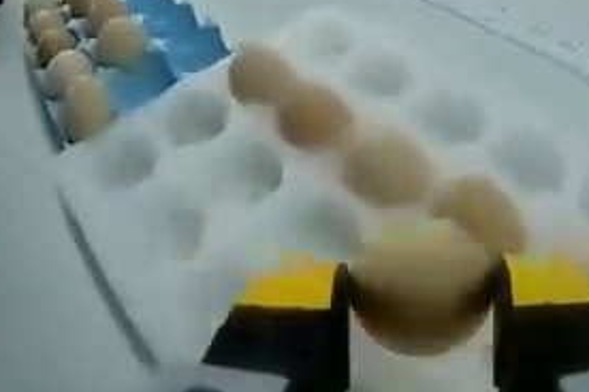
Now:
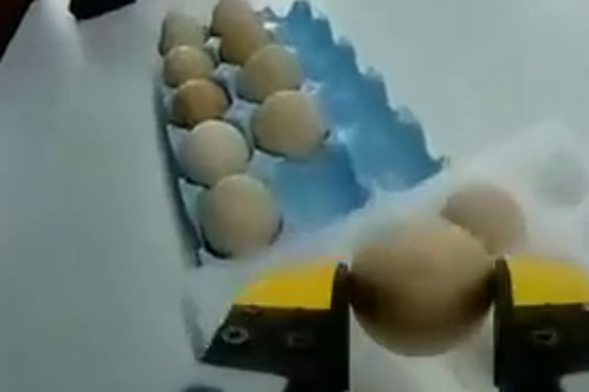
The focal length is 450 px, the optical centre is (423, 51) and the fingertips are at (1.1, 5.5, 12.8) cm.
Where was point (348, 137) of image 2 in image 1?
[165, 44]
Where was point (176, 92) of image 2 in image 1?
[37, 46]
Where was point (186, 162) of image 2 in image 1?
[48, 88]
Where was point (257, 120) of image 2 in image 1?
[98, 45]
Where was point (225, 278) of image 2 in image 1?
[86, 162]
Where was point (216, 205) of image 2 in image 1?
[70, 107]
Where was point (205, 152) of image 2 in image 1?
[61, 76]
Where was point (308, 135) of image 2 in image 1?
[136, 47]
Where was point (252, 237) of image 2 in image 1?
[96, 121]
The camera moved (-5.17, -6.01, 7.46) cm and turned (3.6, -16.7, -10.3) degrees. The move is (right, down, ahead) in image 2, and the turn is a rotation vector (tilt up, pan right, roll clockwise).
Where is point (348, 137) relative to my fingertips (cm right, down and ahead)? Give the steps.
Same point in image 1: (165, 44)
Lens distortion: too large to triangulate
Depth by eye ≈ 25.4 cm
Right of the camera ≈ -4.3 cm
Down from the camera ≈ 5.0 cm
From the fingertips = (right, down, depth) − fingertips = (-4.3, 5.0, 25.4) − (1.1, 5.5, 12.8) = (-5.4, -0.5, 12.6) cm
Would the fingertips close on that exact spot? no
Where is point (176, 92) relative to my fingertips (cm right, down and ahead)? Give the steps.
Same point in image 1: (37, 46)
Lens distortion: too large to triangulate
Depth by eye ≈ 25.1 cm
Right of the camera ≈ -15.5 cm
Down from the camera ≈ 2.6 cm
From the fingertips = (right, down, depth) − fingertips = (-15.5, 2.6, 25.1) − (1.1, 5.5, 12.8) = (-16.6, -2.9, 12.3) cm
Would the fingertips close on that exact spot? no
